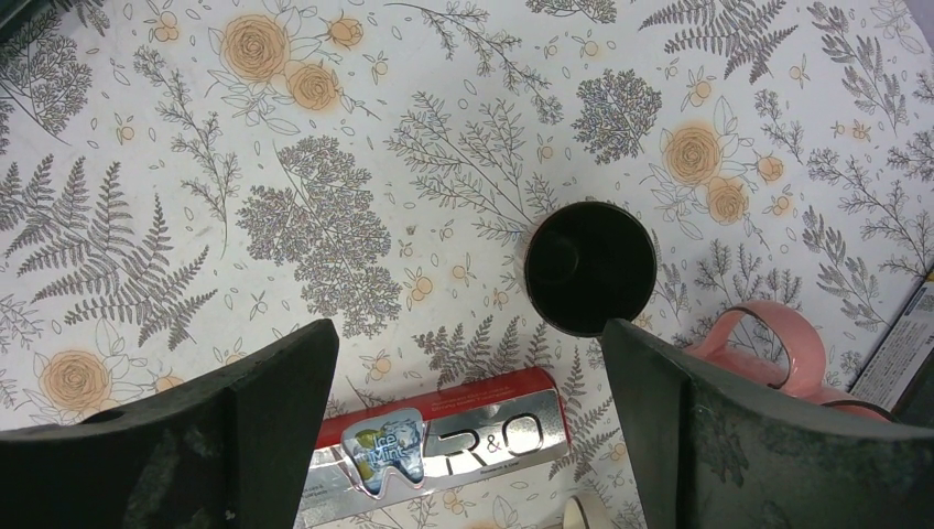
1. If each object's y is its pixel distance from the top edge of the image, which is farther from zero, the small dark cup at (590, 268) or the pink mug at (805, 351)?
the pink mug
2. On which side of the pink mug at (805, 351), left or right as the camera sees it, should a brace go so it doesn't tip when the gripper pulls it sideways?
left
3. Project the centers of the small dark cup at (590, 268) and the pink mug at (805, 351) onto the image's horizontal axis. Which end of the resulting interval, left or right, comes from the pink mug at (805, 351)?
right
